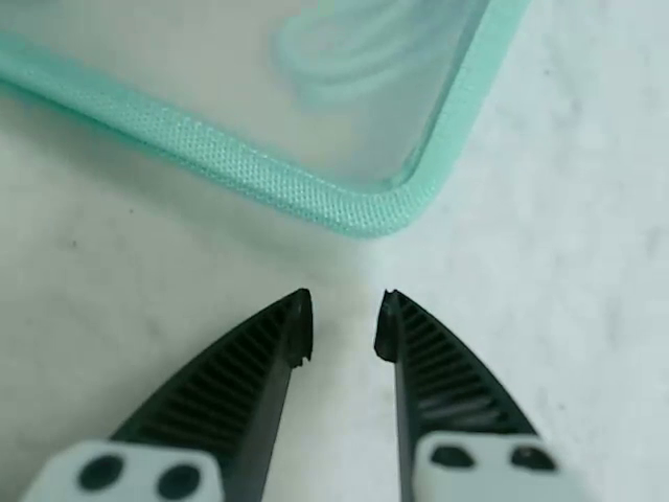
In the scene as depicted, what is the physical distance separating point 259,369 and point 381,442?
8.3 cm

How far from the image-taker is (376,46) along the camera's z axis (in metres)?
0.178

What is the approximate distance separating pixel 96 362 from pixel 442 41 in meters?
0.169

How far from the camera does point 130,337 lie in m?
0.160

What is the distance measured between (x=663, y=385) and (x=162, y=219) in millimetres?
196

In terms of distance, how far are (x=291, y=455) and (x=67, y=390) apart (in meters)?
0.077

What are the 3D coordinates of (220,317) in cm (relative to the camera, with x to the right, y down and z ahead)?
(-3.7, 2.5, 16.3)

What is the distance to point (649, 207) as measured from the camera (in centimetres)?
18.9

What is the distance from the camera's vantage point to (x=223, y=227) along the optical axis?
0.166m

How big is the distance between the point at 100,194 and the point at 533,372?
16.7 cm

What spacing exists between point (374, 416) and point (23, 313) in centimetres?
12.3

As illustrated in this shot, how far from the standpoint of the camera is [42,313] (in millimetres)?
158

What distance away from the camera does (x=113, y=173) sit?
6.45 inches

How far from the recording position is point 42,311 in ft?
0.518

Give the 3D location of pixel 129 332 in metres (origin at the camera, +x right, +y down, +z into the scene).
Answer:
(-0.067, 0.030, 0.160)

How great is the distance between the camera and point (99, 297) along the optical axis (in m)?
0.160

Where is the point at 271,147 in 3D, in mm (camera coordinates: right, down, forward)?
(-21, -35, 173)

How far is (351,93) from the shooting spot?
0.582 feet
